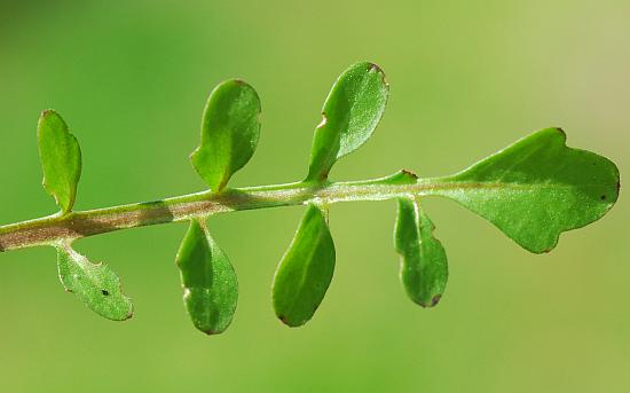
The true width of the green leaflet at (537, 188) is 0.3 inches.
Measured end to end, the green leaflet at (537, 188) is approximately 0.5 inches.
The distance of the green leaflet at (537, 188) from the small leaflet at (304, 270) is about 0.6 inches.
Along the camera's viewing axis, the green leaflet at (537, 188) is 3.1 inches out.
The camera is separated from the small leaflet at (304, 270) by 3.1 inches.
